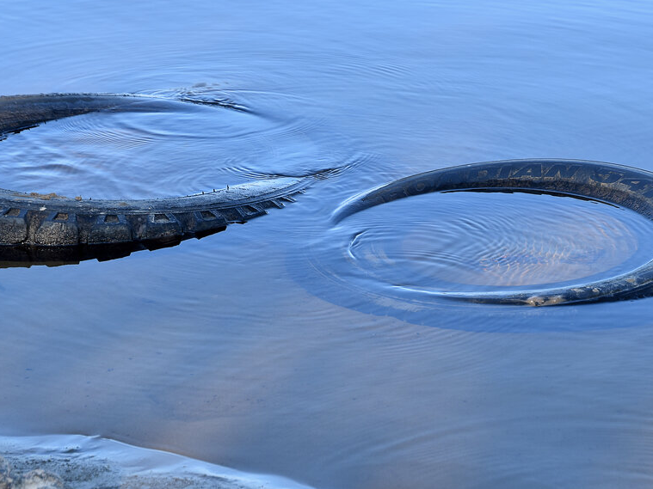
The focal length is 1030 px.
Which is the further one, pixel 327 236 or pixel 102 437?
pixel 327 236

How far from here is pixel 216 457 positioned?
3.60m

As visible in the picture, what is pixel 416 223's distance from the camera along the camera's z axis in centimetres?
554

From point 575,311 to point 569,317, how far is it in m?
0.06

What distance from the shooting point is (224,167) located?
20.5 feet

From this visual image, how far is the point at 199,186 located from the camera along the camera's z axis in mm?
5994

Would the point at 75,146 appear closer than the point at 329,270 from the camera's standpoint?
No

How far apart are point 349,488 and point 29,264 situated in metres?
2.46

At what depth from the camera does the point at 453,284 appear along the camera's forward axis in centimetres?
490

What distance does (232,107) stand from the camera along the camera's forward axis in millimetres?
7238

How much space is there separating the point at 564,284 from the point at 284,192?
1741mm

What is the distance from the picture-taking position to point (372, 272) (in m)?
5.00

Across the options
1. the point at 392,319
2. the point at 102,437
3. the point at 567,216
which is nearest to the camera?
the point at 102,437

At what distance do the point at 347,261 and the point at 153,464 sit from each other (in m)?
1.86

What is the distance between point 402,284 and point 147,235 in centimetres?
138

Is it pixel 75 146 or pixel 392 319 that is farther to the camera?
pixel 75 146

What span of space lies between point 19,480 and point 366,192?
128 inches

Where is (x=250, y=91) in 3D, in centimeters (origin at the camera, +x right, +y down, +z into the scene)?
(-56, -112, 754)

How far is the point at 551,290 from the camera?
4.74 m

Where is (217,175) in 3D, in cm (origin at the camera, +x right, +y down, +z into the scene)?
(-65, -41, 612)

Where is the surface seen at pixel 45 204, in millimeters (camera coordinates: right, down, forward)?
(-1469, -211, 5348)

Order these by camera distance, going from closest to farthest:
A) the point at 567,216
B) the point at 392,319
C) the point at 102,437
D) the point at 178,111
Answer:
1. the point at 102,437
2. the point at 392,319
3. the point at 567,216
4. the point at 178,111

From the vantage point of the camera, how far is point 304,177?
611 centimetres
